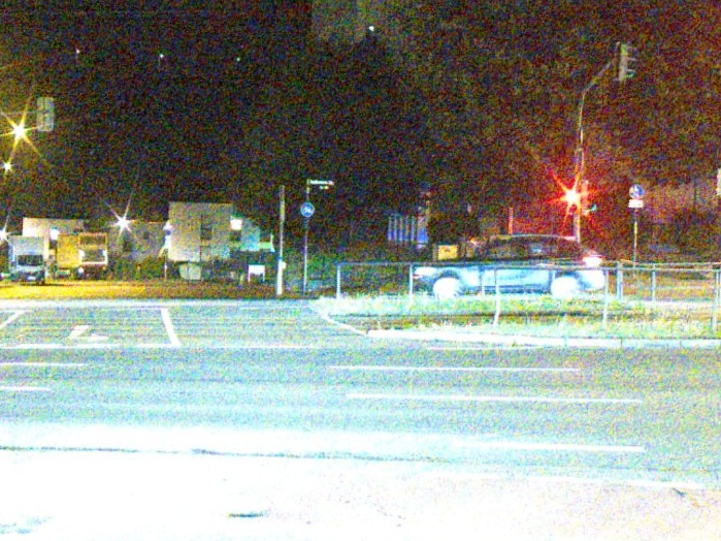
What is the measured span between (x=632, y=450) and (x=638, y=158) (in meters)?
50.7

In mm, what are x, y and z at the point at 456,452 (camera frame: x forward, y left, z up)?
(12818, -731, -1323)

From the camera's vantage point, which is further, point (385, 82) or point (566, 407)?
point (385, 82)

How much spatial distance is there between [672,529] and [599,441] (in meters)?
4.27

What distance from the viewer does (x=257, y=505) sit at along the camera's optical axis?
32.8 feet

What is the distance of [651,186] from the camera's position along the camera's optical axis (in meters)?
63.1

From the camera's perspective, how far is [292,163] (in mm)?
59062

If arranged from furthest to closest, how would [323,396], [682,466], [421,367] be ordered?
[421,367] > [323,396] > [682,466]

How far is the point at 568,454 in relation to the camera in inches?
506

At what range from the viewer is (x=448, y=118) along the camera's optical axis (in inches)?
2034

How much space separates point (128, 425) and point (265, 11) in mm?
17966

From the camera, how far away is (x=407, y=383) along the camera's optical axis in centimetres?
1829

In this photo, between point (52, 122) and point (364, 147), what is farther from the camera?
point (364, 147)

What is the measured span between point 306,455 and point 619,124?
47.8m

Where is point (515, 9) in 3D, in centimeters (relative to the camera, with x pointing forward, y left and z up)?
(5363, -494, 797)

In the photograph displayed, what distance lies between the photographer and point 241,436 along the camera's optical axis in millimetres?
13486

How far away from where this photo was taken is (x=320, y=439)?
13385 millimetres

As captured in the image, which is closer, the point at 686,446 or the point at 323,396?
the point at 686,446

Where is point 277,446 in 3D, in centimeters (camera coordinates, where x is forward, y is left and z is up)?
(1288, 64, -129)

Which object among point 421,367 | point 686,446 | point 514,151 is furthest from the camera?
point 514,151

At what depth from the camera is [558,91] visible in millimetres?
51406

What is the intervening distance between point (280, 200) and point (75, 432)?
4743cm

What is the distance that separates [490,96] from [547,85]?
1.81 metres
